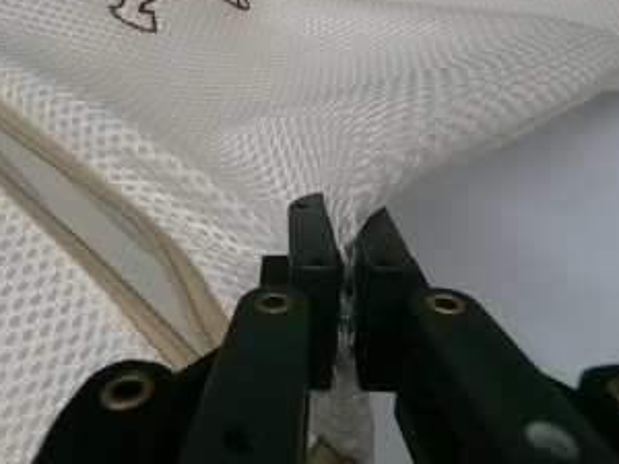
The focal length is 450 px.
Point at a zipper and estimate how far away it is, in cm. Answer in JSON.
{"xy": [13, 145], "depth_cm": 15.9}
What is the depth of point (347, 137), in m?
0.132
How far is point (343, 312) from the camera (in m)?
0.090
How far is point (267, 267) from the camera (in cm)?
9.1
